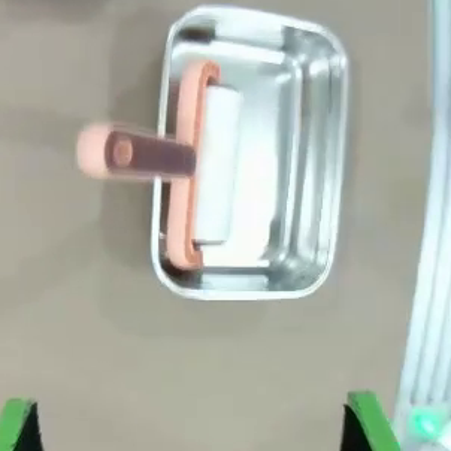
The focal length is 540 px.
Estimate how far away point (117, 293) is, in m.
0.393
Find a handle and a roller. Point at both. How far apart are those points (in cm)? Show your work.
Handle: pixel (111, 150), depth ≈ 23.4 cm
Roller: pixel (196, 160), depth ≈ 32.7 cm
Difference across the image ≈ 4.1 cm
Depth difference = 32.7 − 23.4 = 9.3 cm
Straight-line distance = √(difference across the image² + depth difference²) = √(4.1² + 9.3²) = 10.2 cm
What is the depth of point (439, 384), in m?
0.663
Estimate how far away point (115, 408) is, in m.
0.408
